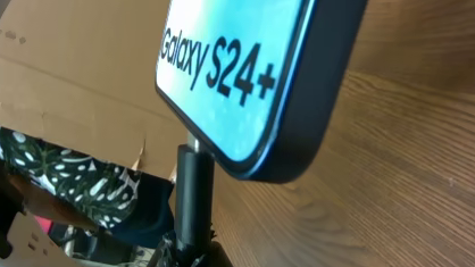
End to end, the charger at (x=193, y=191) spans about 2.3cm.
